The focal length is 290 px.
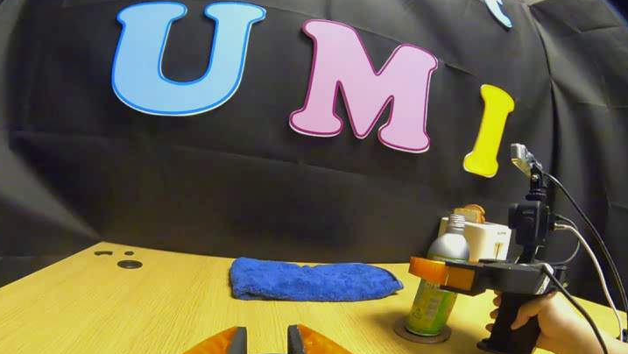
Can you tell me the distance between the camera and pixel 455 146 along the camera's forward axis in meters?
0.709

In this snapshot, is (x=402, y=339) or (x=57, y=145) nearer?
(x=402, y=339)

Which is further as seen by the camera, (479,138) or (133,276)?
(479,138)

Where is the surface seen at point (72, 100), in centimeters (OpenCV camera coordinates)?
(-51.2, -21.4, 42.4)

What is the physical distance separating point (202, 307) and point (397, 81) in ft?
2.223

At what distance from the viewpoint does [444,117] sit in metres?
0.688

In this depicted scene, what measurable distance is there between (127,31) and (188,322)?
656 millimetres

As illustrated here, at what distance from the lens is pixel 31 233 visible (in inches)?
15.61

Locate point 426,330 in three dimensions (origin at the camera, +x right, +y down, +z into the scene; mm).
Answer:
(172, 237, 319)

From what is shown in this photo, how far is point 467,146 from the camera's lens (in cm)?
72.0

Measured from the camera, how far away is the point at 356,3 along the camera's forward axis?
0.600 m

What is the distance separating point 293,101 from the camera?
1.919 feet

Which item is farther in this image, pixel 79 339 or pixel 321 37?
pixel 321 37

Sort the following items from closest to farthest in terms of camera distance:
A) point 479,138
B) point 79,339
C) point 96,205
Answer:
point 79,339 → point 96,205 → point 479,138

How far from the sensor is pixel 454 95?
691 millimetres

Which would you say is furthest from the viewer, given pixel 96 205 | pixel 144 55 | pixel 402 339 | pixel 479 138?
pixel 479 138

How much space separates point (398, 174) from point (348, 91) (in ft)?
0.843

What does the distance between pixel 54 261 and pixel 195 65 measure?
0.632 meters

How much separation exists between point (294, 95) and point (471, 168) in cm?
54.4

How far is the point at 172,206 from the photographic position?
56.0 centimetres

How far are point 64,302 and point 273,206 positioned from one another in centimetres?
47.3

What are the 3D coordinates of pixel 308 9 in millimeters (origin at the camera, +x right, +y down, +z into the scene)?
(8, -463, 570)

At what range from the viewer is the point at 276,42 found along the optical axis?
558mm
